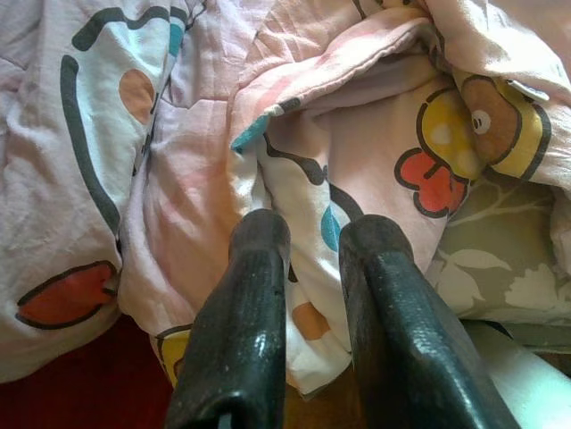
- Depth estimate for the point at 423,220, please. Use centimeters.
- About 21.6 cm.
- What's the camera depth reading for the point at 409,90? Use centimeters.
- Somewhere near 23.9 cm.
- Out of the point at 504,34 and the point at 169,249, which is closer in?
- The point at 504,34 is nearer.
- Check which of the point at 503,83 and the point at 87,166 is farther from the camera.
- The point at 87,166, I'd say.
- Estimate depth: the point at 351,29. Use centimeters.
- Roughly 22.4 cm.
